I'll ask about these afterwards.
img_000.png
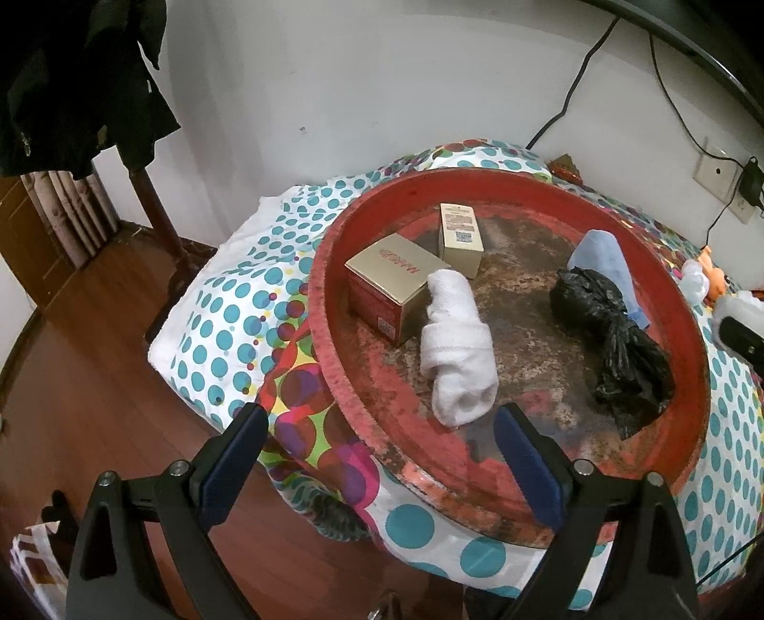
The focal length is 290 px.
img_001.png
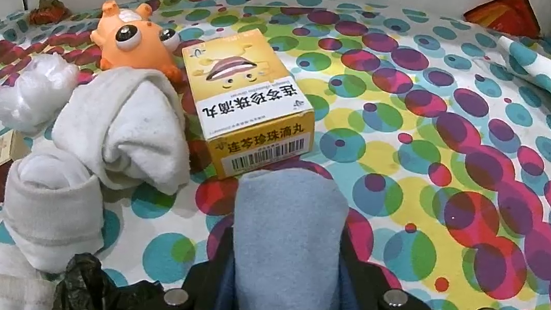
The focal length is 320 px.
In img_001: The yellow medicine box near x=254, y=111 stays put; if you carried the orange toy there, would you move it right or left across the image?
right
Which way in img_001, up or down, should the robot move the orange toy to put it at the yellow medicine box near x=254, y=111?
down
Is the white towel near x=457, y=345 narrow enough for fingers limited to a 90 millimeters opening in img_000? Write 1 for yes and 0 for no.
1
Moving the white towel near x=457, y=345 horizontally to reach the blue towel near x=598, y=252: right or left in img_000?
right
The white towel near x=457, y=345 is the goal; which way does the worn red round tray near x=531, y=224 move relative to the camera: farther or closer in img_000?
closer
